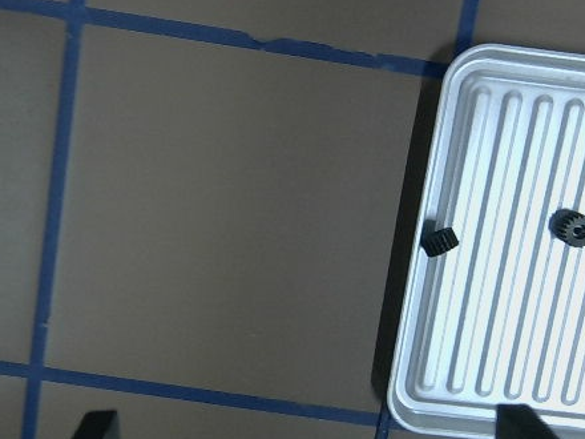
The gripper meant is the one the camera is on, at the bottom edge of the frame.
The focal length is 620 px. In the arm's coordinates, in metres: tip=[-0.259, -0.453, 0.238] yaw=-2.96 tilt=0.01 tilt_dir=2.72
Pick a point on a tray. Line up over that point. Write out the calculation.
Tray: pixel (521, 319)
Spot straight below the gripper: (274, 242)
Gap right in the image ≈ 0.167 m
Gap up in the image ≈ -0.058 m
Image right, in the arm's axes = (cos(yaw), sin(yaw)) = (cos(-2.96), sin(-2.96)) = (-0.984, -0.181)
Image up, in the arm's axes = (-sin(yaw), cos(yaw)) = (0.181, -0.984)
Move = gap right · image right + gap up · image up = 0.167 · (-0.984, -0.181) + (-0.058) · (0.181, -0.984) = (-0.175, 0.027) m
Target = tip + move = (-0.259, -0.453) + (-0.175, 0.027) = (-0.434, -0.426) m
Length of the move = √((-0.175)² + 0.027²) = 0.177 m
Lined up to begin with (within 0.02 m)? 0.177 ≥ 0.02, so no
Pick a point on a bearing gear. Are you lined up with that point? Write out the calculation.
Bearing gear: pixel (576, 228)
Spot straight below the gripper: (274, 242)
Gap right in the image ≈ 0.197 m
Gap up in the image ≈ 0.005 m
Image right, in the arm's axes = (cos(yaw), sin(yaw)) = (cos(-2.96), sin(-2.96)) = (-0.984, -0.181)
Image up, in the arm's axes = (-sin(yaw), cos(yaw)) = (0.181, -0.984)
Move = gap right · image right + gap up · image up = 0.197 · (-0.984, -0.181) + 0.005 · (0.181, -0.984) = (-0.193, -0.041) m
Target = tip + move = (-0.259, -0.453) + (-0.193, -0.041) = (-0.452, -0.494) m
Length of the move = √((-0.193)² + (-0.041)²) = 0.197 m
Lined up (within 0.02 m)? 0.197 ≥ 0.02, so no
